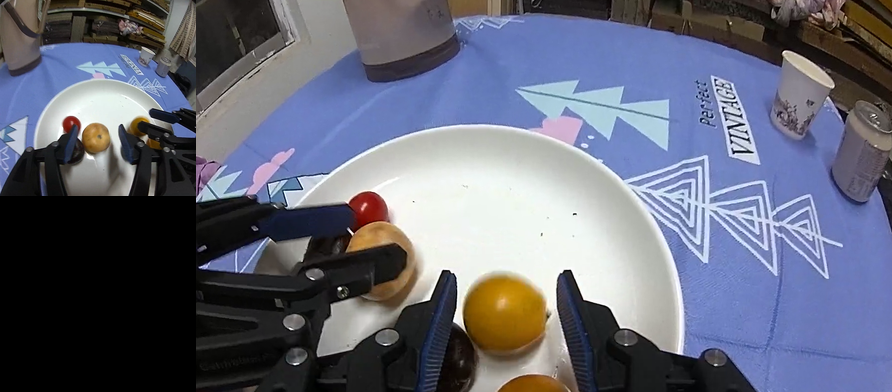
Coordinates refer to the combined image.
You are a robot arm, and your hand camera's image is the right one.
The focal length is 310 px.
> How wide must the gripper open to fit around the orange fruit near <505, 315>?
Around 3.8 centimetres
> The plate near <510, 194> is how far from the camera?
Around 20.9 centimetres
